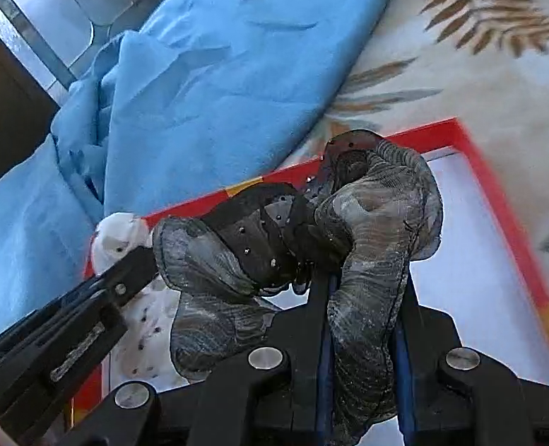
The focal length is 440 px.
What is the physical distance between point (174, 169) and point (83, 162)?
0.360ft

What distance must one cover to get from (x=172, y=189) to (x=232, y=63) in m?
0.156

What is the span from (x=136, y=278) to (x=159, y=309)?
0.083 feet

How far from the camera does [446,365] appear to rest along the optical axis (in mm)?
72

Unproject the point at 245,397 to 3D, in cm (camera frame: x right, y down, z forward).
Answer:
(-0.6, 3.0, 7.0)

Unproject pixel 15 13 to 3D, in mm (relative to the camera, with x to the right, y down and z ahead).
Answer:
(-557, -393, 703)

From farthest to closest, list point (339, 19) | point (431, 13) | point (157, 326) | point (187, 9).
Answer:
point (187, 9)
point (339, 19)
point (431, 13)
point (157, 326)

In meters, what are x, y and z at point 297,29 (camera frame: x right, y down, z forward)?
(0.019, -0.188, 0.395)

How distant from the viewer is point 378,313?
0.295ft

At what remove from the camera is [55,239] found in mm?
324

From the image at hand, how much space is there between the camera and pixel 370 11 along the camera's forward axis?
347 mm

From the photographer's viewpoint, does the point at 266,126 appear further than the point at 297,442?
Yes

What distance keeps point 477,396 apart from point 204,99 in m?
0.367

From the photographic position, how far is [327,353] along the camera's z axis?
0.083 metres

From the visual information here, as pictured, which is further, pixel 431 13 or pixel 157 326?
pixel 431 13

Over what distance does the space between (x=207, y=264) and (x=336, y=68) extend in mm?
266

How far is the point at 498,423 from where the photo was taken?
57 mm

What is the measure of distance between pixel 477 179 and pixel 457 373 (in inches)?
6.93

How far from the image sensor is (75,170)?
1.233ft

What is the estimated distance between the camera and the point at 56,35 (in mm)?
793

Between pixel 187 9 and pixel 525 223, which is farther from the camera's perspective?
pixel 187 9

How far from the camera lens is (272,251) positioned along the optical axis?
10.9cm

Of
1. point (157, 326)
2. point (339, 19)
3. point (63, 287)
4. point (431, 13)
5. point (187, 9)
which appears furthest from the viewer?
point (187, 9)
